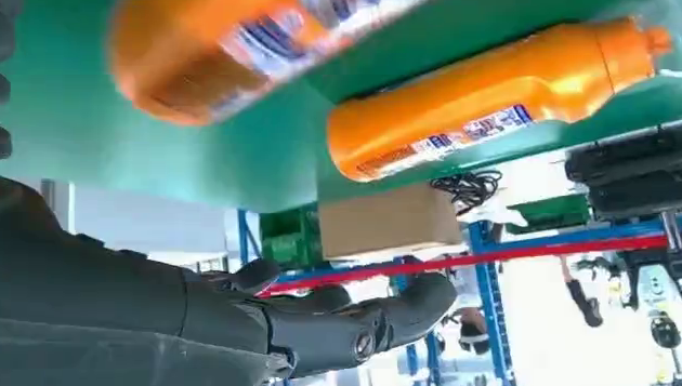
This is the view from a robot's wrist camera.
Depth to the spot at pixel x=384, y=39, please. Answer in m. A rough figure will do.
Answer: 0.36 m
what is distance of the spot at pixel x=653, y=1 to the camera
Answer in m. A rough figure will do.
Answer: 0.35 m
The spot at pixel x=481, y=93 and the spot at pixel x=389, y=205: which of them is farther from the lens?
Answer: the spot at pixel x=389, y=205
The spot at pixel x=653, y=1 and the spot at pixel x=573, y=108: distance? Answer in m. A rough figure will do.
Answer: 0.10 m
